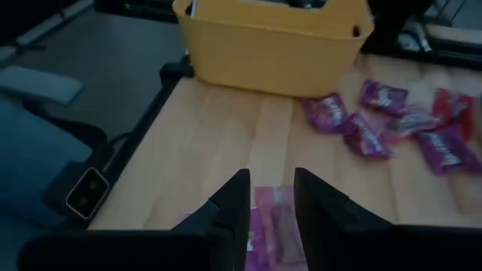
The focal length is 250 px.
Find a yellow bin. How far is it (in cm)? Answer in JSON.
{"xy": [268, 47], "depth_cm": 32.6}
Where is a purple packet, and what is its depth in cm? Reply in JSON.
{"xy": [325, 109], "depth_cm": 36.6}
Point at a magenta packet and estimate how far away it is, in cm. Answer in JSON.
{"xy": [449, 156], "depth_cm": 32.1}
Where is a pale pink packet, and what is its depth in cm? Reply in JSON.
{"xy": [273, 198], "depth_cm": 28.4}
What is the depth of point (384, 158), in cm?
33.0
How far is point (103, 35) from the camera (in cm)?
201.6
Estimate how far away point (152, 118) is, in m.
0.359
